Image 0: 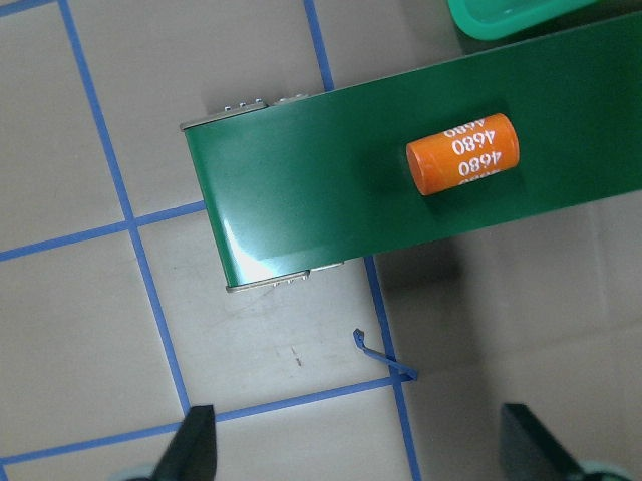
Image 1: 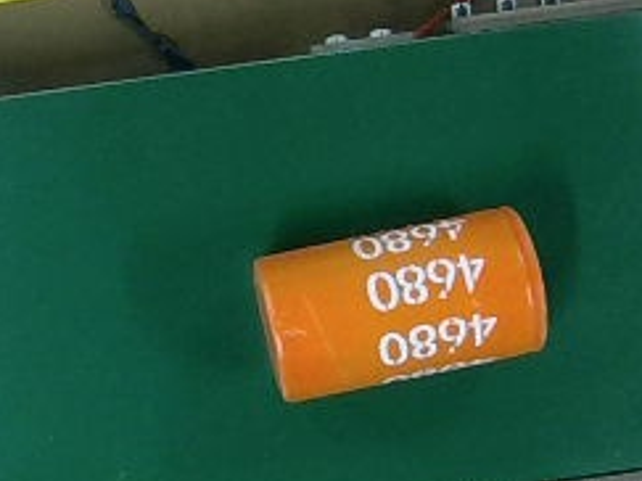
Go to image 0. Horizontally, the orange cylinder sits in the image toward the right.
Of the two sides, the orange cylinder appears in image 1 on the right.
